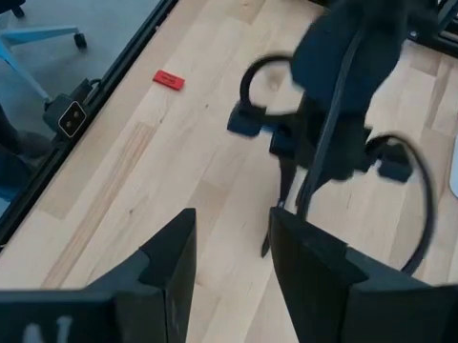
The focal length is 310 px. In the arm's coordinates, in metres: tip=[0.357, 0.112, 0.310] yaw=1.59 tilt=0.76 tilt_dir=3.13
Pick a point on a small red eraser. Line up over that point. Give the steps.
Small red eraser: at (165, 79)
Spot straight below the gripper: (208, 280)
Error right in the image ≈ -0.072 m
Error up in the image ≈ 0.307 m
Image right, in the arm's axes = (cos(yaw), sin(yaw)) = (cos(1.59), sin(1.59)) = (-0.019, 1.000)
Image up, in the arm's axes = (-sin(yaw), cos(yaw)) = (-1.000, -0.019)
Move = error right × image right + error up × image up = -0.072 × (-0.019, 1.000) + 0.307 × (-1.000, -0.019) = (-0.306, -0.078) m
New position = tip + move = (0.357, 0.112) + (-0.306, -0.078) = (0.051, 0.034) m
Distance to move = √((-0.306)² + (-0.078)²) = 0.316 m
Lined up before the move (within 0.02 m)? 0.316 ≥ 0.02, so no
